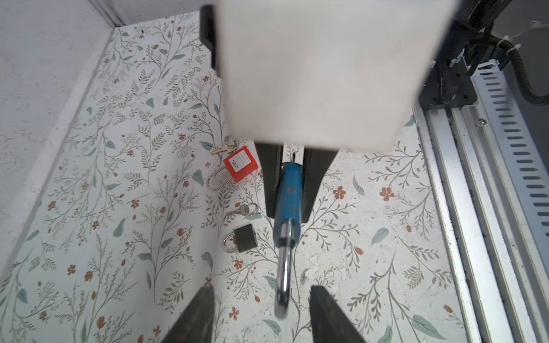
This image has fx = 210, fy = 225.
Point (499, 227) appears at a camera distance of 27.8 cm.
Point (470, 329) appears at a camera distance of 24.4 cm.
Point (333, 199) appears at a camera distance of 32.0 cm.
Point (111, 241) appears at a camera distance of 34.9 cm.
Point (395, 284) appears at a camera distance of 26.9 cm.
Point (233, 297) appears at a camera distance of 28.9 cm.
